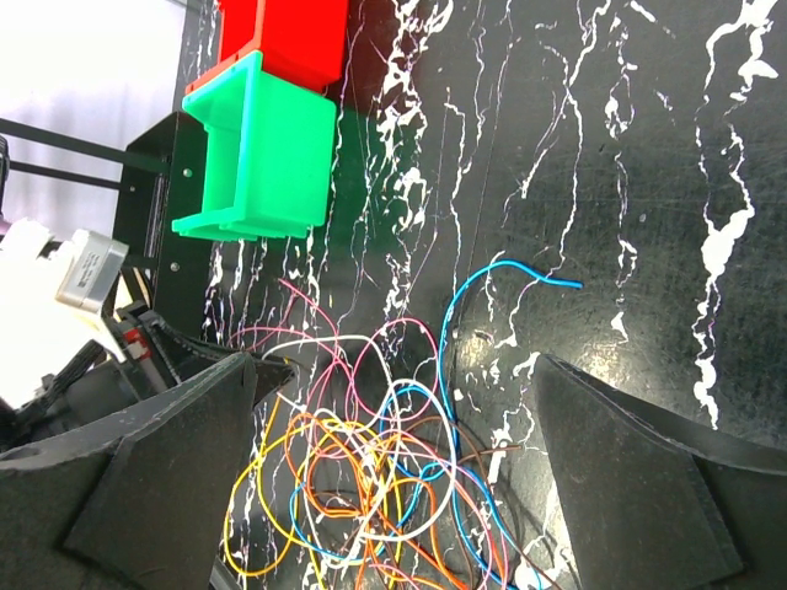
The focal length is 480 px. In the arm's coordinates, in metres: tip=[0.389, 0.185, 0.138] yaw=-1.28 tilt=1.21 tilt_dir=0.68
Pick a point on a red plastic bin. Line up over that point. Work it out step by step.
Red plastic bin: at (299, 33)
Where the gripper would land: (577, 369)
Offset right in the picture ~ -0.170 m
Offset up in the picture ~ 0.254 m
Picture right, in the arm's axes = (cos(yaw), sin(yaw)) = (cos(-1.28), sin(-1.28)) = (0.287, -0.958)
Picture up, in the arm's axes = (-sin(yaw), cos(yaw)) = (0.958, 0.287)
Move = offset right * picture right + offset up * picture up = -0.170 * (0.287, -0.958) + 0.254 * (0.958, 0.287) = (0.195, 0.236) m
Goal = tip + move = (0.389, 0.185) + (0.195, 0.236) = (0.584, 0.421) m
Length of the move = sqrt(0.195**2 + 0.236**2) = 0.306 m
Lined up already (within 0.02 m)? 0.306 >= 0.02, so no
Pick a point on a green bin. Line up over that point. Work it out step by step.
Green bin: at (268, 128)
Where the gripper would land: (577, 369)
Offset right in the picture ~ -0.184 m
Offset up in the picture ~ 0.176 m
Picture right, in the arm's axes = (cos(yaw), sin(yaw)) = (cos(-1.28), sin(-1.28)) = (0.287, -0.958)
Picture up, in the arm's axes = (-sin(yaw), cos(yaw)) = (0.958, 0.287)
Move = offset right * picture right + offset up * picture up = -0.184 * (0.287, -0.958) + 0.176 * (0.958, 0.287) = (0.116, 0.227) m
Goal = tip + move = (0.389, 0.185) + (0.116, 0.227) = (0.505, 0.412) m
Length of the move = sqrt(0.116**2 + 0.227**2) = 0.255 m
Lined up already (within 0.02 m)? 0.255 >= 0.02, so no
